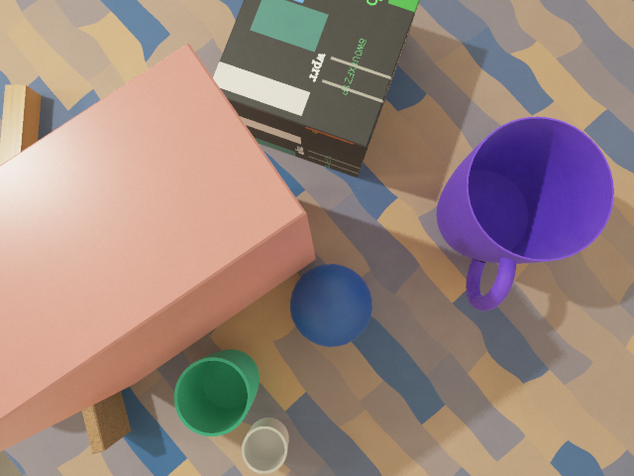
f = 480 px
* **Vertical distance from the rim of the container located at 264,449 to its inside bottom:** 21 millimeters
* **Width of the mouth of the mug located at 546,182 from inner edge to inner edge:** 83 millimeters
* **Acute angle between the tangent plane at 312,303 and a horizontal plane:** 27 degrees
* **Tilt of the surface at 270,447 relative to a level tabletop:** 0 degrees
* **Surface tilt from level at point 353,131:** 0 degrees
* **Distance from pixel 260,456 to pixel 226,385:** 58 millimeters
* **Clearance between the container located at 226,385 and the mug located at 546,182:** 157 millimeters
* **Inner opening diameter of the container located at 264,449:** 29 millimeters
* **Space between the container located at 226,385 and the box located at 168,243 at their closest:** 14 millimeters
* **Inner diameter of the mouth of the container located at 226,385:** 45 millimeters
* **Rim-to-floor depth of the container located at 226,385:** 57 millimeters
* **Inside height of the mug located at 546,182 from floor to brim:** 100 millimeters
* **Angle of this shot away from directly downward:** 6 degrees
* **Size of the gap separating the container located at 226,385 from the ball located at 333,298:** 43 millimeters
